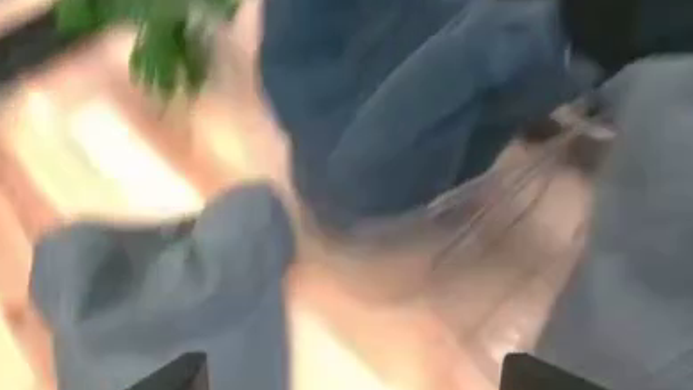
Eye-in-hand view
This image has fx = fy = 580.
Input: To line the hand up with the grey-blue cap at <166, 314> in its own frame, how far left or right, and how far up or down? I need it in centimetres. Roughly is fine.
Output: Left 9 centimetres and down 9 centimetres.
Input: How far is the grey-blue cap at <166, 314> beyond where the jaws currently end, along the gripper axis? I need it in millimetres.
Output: 220 millimetres.
